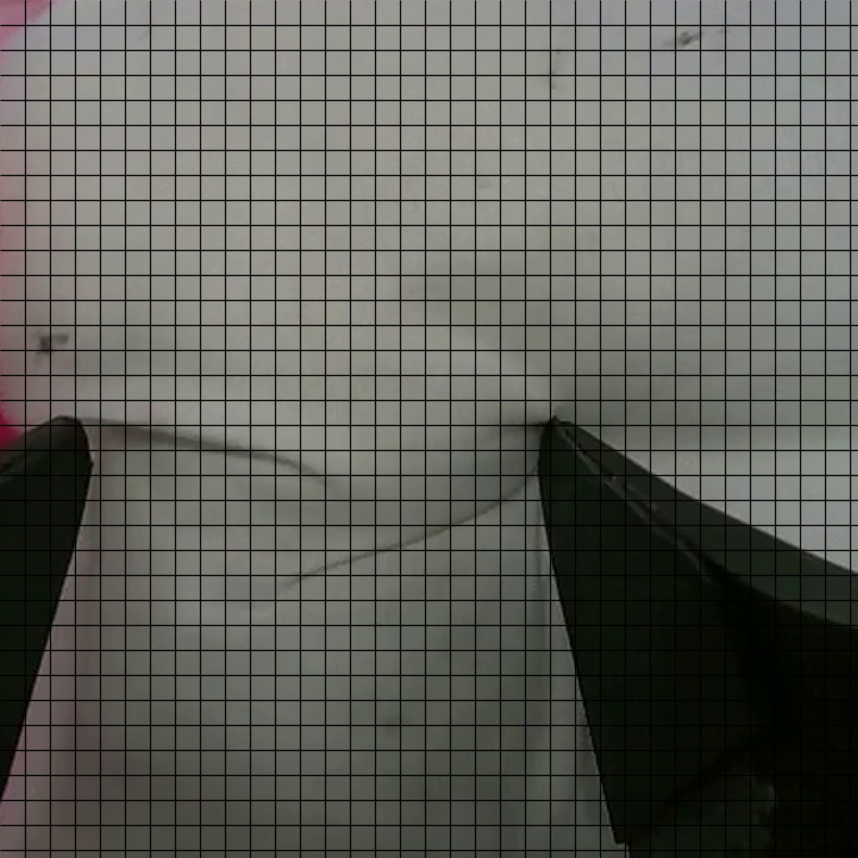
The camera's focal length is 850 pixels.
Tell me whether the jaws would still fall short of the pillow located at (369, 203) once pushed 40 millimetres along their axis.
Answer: No
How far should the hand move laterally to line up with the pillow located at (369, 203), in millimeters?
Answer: 10 millimetres right
